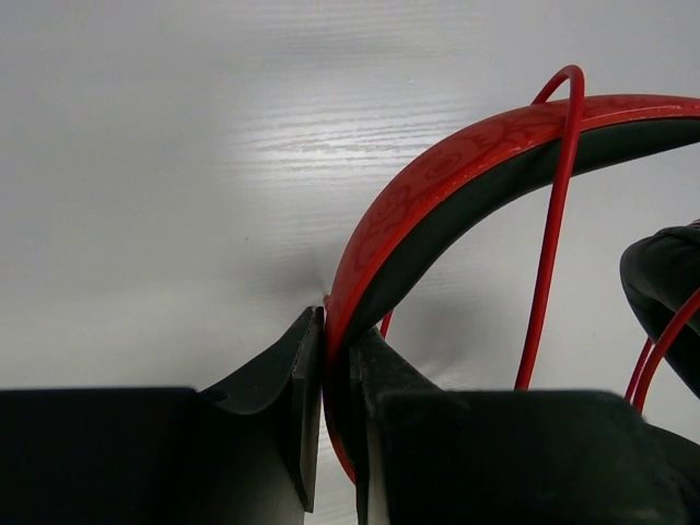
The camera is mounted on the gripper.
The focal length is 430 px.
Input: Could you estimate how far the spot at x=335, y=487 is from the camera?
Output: It's about 261 mm away.
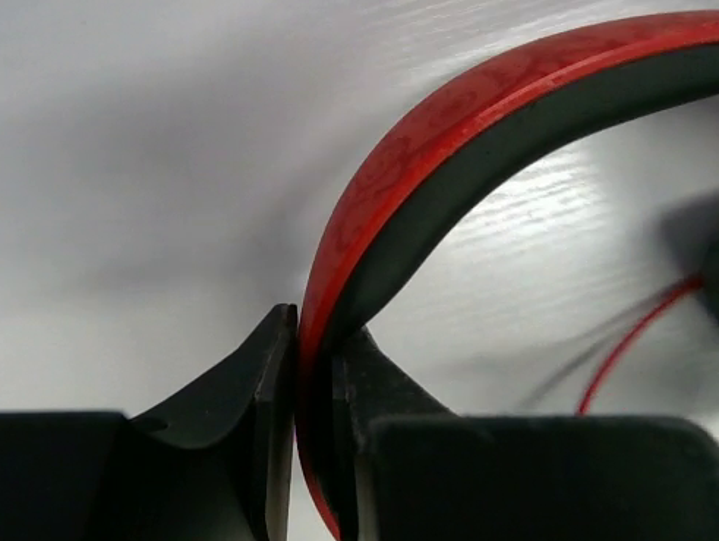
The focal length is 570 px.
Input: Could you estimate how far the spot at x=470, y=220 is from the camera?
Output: It's about 165 mm away.
